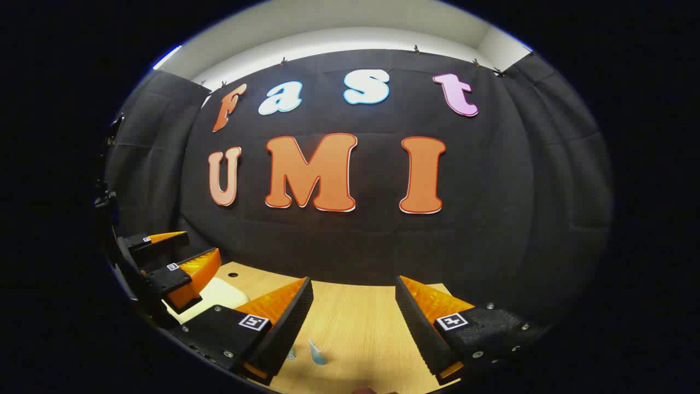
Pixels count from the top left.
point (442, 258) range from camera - 61.0 cm
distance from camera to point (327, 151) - 58.2 cm
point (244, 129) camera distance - 63.0 cm
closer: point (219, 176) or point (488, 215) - point (488, 215)
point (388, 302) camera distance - 56.2 cm
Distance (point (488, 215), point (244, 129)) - 114.2 cm
